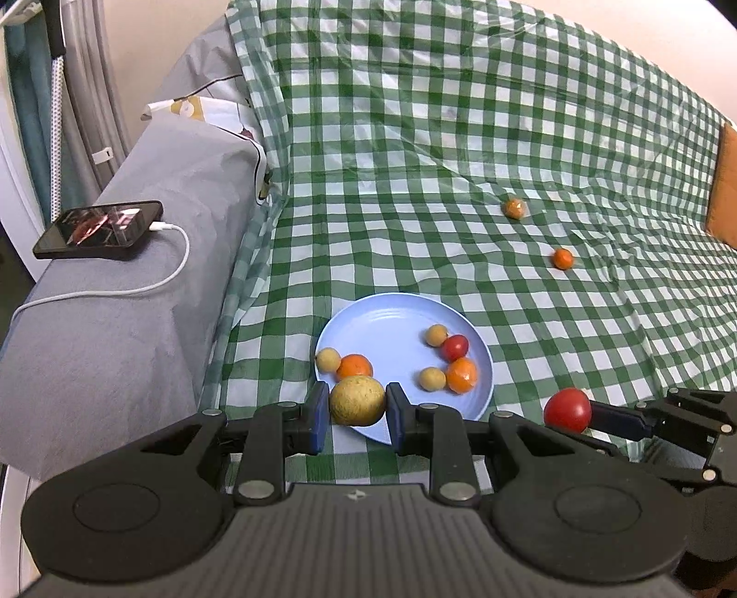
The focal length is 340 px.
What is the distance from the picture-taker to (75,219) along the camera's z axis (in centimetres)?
27.1

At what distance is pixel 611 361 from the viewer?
1.292 feet

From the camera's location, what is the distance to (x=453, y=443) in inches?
3.13

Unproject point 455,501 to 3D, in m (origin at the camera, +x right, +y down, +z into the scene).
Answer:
(0.018, 0.037, 0.057)

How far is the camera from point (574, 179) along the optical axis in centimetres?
66.1

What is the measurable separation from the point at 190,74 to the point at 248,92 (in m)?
0.15

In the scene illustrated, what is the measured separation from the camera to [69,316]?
0.676ft

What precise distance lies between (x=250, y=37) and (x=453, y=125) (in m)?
0.43

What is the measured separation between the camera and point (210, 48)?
1.504ft

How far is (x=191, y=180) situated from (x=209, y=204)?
41 mm

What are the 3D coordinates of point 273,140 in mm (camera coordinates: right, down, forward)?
(-148, -285, 522)

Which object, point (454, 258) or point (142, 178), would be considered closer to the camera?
point (142, 178)

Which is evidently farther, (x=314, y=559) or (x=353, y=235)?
(x=353, y=235)

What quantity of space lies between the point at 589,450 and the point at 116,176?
509 mm

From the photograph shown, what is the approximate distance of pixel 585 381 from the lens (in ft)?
1.22

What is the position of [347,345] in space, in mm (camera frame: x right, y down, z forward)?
(-15, 43, 390)

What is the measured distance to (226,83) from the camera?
19.80 inches

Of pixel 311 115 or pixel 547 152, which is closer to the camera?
pixel 311 115

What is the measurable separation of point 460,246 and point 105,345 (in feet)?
1.65

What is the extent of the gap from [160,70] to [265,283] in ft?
2.45

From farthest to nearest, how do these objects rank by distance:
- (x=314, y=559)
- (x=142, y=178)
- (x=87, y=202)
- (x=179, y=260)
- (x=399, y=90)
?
(x=87, y=202), (x=399, y=90), (x=142, y=178), (x=179, y=260), (x=314, y=559)

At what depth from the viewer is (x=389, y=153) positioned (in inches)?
24.13

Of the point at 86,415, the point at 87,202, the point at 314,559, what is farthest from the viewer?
the point at 87,202
